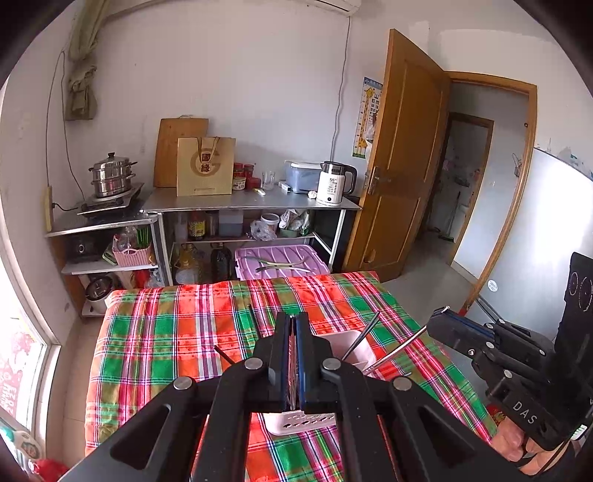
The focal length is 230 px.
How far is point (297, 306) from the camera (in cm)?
54.3
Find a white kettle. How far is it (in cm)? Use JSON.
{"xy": [335, 182], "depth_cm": 116.7}
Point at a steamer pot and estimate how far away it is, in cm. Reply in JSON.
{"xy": [111, 174], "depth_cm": 82.1}
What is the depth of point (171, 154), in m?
1.117
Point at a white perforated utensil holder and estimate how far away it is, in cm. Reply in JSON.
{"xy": [365, 353], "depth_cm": 29.6}
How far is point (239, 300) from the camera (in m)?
0.529
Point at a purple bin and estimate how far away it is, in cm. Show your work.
Pixel: (278, 260)
Edge pixels: (236, 264), (320, 259)
Size in the image = √((320 - 236)² + (264 - 259)²) = 84 px
Physical size ≈ 53.7 cm
Depth = focal length · physical size / size in the image = 230 · 53.7 / 84 = 147.0 cm
